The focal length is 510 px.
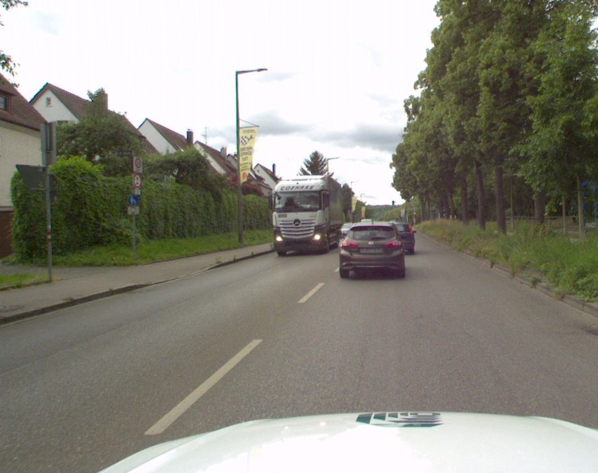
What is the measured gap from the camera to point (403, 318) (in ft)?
25.9

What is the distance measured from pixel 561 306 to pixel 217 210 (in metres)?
28.1

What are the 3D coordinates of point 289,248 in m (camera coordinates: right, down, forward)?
(-0.27, 0.57, 25.61)

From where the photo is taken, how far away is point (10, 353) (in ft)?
24.2

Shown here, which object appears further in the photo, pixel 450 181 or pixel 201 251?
pixel 450 181

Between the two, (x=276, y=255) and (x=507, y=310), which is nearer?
(x=507, y=310)

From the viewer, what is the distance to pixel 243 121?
33415 mm

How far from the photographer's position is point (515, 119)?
1940 cm

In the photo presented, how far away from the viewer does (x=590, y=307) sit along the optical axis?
7.69m

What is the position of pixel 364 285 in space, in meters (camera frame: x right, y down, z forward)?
(1.61, 1.14, 12.07)

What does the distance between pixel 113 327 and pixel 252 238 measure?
2902 cm

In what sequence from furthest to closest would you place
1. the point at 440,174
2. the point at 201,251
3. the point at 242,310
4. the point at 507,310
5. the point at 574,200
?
the point at 440,174 > the point at 201,251 > the point at 574,200 > the point at 242,310 > the point at 507,310

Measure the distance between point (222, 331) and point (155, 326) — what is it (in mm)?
1455

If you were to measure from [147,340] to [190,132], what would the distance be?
62507 millimetres

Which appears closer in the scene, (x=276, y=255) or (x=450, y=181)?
(x=276, y=255)

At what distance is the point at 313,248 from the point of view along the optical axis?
1002 inches

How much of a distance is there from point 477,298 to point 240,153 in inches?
1012

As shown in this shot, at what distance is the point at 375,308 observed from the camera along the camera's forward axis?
895 cm

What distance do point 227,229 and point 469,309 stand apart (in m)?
29.8

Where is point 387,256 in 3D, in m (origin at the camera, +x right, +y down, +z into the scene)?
(2.32, 0.50, 13.01)

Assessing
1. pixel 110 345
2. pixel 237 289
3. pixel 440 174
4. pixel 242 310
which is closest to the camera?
pixel 110 345

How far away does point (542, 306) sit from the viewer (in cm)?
843

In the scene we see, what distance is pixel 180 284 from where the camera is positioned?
14868 mm
